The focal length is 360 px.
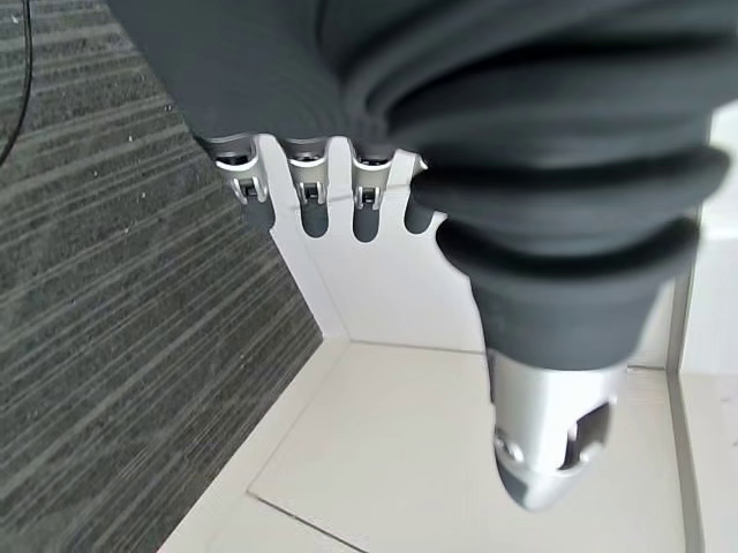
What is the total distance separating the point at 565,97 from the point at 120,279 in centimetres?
67.4

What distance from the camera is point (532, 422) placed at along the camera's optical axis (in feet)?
0.208

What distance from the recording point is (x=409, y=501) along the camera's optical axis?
52.2 cm

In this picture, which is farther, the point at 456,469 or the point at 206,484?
the point at 206,484

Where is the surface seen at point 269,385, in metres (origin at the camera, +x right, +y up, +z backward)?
(-0.233, -0.195, -0.796)

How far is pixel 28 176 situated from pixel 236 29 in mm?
623

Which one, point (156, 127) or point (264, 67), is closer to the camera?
point (264, 67)

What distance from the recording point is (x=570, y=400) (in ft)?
0.193

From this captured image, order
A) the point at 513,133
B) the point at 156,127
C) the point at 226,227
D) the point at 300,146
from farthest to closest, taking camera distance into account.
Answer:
1. the point at 226,227
2. the point at 156,127
3. the point at 300,146
4. the point at 513,133

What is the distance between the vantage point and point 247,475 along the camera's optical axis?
0.666 m

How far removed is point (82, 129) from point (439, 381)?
0.715 m

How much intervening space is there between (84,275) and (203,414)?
12.14 inches

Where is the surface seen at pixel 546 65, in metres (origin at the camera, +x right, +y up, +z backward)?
(0.021, 0.028, -0.042)

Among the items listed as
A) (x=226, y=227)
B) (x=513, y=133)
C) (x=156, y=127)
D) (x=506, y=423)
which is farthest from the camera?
(x=226, y=227)

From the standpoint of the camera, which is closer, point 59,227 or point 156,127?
point 59,227

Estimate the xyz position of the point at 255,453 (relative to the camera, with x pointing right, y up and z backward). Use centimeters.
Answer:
(-23.2, -30.6, -70.2)

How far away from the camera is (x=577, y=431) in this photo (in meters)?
0.062

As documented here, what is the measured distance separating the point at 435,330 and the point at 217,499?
51.7cm

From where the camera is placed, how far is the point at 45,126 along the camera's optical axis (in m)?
0.491

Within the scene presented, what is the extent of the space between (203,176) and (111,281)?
256 mm

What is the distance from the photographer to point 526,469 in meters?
0.070

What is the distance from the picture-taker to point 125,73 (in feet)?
1.874

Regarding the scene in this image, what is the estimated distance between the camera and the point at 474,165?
0.054 m
